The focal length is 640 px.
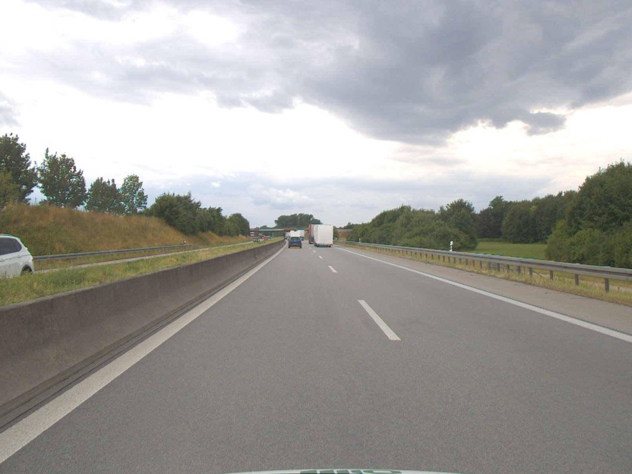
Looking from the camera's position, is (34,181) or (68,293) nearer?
(68,293)

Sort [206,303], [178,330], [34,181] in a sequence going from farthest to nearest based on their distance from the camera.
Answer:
1. [34,181]
2. [206,303]
3. [178,330]

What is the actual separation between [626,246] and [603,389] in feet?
196

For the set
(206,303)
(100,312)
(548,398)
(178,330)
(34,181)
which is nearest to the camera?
(548,398)

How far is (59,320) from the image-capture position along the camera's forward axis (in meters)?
7.20

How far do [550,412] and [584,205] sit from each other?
80.7 m

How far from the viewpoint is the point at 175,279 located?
13.7m

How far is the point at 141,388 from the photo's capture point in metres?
6.38

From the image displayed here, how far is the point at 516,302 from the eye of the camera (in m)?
15.0

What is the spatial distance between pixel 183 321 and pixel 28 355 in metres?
5.21

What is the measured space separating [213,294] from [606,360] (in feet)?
35.1

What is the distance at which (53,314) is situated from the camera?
7103mm

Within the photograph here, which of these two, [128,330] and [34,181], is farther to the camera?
[34,181]

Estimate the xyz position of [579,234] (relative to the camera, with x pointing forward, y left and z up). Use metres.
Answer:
(75.32, -31.15, 0.24)

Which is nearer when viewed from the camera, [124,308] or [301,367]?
[301,367]

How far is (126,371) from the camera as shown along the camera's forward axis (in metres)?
7.25

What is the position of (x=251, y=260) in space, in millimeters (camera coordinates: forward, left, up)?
(32814, 3317, -1145)

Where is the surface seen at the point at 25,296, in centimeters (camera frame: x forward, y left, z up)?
(768, 349, -68)

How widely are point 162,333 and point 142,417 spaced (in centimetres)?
457

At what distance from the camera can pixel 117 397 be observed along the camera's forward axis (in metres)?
6.05

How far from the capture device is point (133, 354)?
8.33 meters

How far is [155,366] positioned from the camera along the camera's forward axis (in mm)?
7565

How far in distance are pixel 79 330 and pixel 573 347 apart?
21.7 feet
